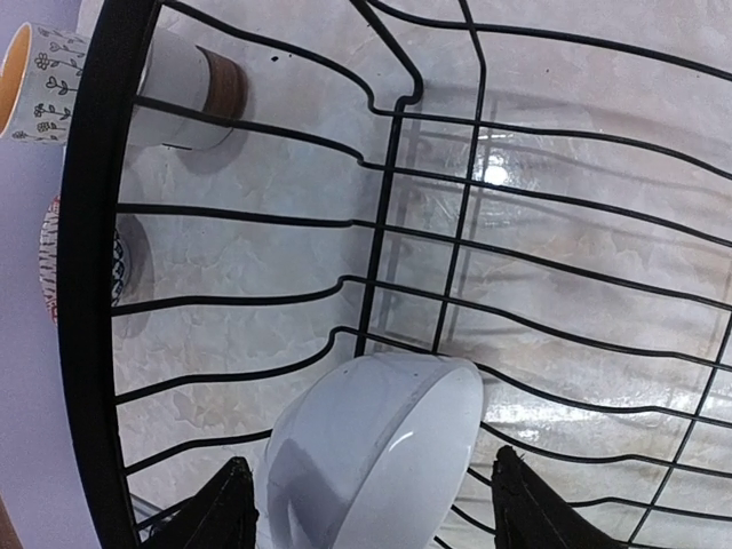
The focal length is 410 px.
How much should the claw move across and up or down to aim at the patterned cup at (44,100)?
0.212 meters to the left and 0.108 meters up
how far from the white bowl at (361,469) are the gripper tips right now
0.003 meters
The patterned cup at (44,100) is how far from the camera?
0.187 meters
